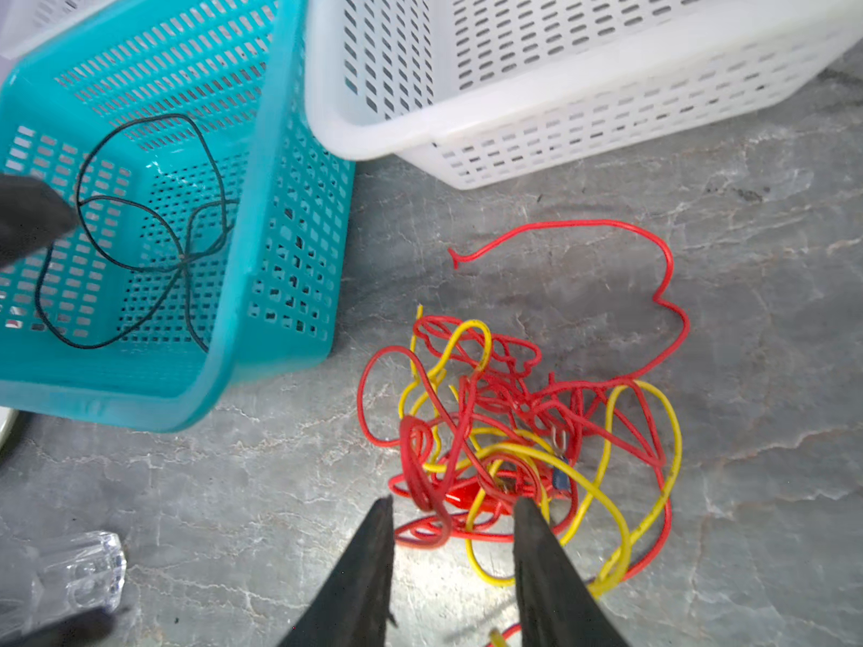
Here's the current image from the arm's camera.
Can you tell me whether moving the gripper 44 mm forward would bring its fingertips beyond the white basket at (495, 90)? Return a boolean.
false
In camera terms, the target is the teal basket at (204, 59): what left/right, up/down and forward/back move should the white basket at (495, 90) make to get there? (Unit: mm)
left 206 mm / up 105 mm / forward 145 mm
